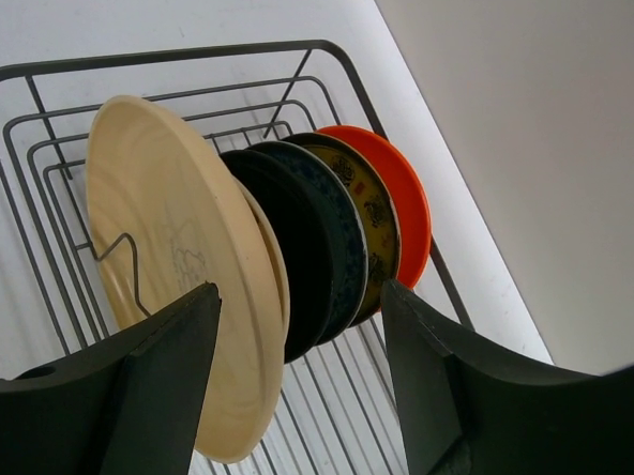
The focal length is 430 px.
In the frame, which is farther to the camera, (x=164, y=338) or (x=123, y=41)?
(x=123, y=41)

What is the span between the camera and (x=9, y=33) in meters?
0.329

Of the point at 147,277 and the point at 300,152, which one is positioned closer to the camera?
the point at 147,277

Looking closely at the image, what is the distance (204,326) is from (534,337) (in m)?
0.504

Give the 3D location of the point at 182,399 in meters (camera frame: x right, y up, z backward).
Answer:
(-0.034, -0.042, -0.108)

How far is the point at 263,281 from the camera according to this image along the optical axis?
164 millimetres

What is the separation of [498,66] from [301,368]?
37.0 cm

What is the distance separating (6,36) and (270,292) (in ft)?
1.086

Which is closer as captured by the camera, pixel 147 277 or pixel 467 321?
pixel 147 277

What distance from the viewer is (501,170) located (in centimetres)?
48.8

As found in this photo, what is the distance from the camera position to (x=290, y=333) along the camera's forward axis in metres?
0.268

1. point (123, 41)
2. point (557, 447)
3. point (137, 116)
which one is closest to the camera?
point (557, 447)

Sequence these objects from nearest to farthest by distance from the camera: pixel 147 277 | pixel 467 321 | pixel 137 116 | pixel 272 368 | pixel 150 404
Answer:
pixel 150 404 → pixel 272 368 → pixel 137 116 → pixel 147 277 → pixel 467 321

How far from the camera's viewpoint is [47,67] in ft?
0.754

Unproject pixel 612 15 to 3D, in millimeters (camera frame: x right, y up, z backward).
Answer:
(252, 190, -359)

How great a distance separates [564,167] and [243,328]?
40.3cm

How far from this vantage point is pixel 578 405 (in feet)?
0.141

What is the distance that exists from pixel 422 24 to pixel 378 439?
458 mm

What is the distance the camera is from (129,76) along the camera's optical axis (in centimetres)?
36.6

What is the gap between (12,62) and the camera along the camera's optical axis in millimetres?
325

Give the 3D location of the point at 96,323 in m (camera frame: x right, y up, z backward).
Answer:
(-0.161, -0.063, -0.306)

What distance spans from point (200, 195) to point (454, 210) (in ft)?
1.334

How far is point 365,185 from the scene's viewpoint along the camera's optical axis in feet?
0.964
